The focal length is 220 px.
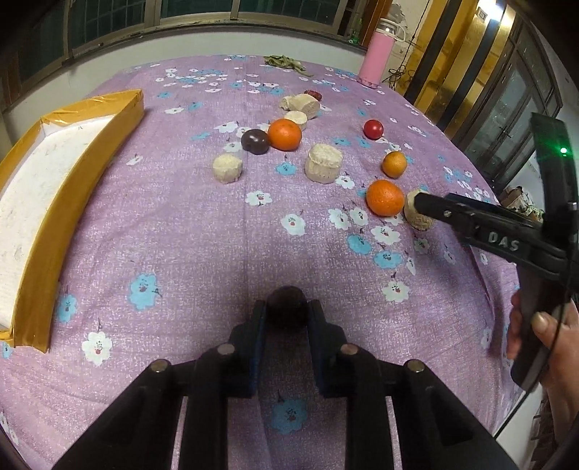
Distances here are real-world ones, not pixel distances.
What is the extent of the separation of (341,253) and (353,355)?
93 mm

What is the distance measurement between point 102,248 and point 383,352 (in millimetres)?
208

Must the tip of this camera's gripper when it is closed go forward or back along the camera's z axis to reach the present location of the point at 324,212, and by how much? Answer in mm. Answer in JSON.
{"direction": "forward", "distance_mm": 43}

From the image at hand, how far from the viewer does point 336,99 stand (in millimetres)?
337

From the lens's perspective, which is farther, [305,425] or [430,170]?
[430,170]

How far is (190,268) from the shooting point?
13.0 centimetres

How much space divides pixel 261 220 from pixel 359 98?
41.8 cm

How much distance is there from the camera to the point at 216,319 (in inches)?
4.61

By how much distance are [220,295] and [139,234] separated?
7.7cm

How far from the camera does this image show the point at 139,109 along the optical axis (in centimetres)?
19.4

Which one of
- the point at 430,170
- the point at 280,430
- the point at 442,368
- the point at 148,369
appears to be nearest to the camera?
the point at 148,369

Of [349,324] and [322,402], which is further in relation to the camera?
[349,324]

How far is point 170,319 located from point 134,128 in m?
0.243

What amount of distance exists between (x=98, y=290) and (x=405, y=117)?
0.595 metres

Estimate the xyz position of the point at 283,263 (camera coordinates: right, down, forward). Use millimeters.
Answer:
(-2, 10, 144)

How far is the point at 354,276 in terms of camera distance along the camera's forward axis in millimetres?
149

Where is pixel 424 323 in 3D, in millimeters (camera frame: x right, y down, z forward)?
(105, 56, 138)

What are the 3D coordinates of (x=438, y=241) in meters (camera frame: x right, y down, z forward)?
(0.156, -0.008, 0.189)

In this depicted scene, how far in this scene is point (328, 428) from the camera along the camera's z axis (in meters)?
0.094

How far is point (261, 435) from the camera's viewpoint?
87 mm

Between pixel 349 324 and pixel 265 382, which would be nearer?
pixel 265 382

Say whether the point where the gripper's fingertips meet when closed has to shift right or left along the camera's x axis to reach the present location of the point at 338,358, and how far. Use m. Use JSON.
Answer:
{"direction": "right", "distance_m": 0.020}

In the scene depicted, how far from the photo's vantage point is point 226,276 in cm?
13.2

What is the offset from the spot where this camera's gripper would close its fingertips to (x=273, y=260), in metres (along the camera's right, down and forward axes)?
(-0.008, -0.027, 0.014)

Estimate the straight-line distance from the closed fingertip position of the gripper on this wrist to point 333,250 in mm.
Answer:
55

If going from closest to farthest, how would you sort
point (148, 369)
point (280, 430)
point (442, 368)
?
point (148, 369) → point (280, 430) → point (442, 368)

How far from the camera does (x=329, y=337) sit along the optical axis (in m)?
0.088
